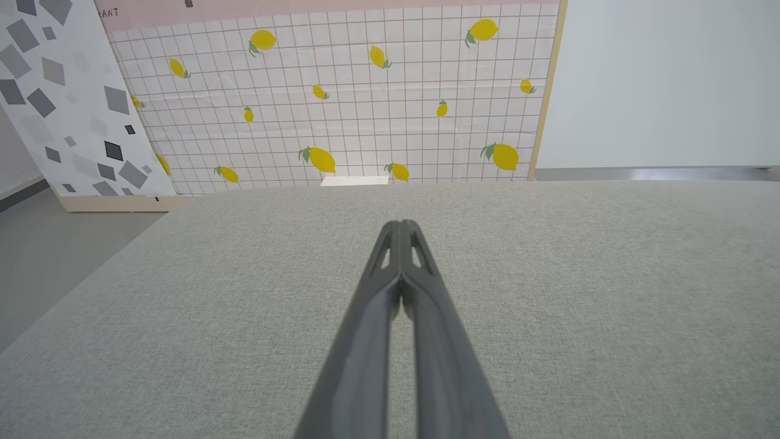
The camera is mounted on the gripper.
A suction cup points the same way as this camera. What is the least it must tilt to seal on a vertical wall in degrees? 34
